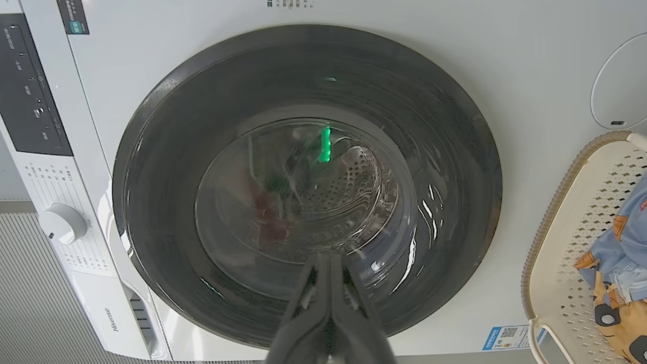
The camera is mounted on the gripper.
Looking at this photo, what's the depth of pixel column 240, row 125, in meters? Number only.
0.387
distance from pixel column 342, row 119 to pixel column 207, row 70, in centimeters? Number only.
14.7
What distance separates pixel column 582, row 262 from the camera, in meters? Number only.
0.482
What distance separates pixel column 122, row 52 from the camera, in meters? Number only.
0.354
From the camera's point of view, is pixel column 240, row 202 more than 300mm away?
Yes.
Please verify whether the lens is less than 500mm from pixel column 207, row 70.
Yes.
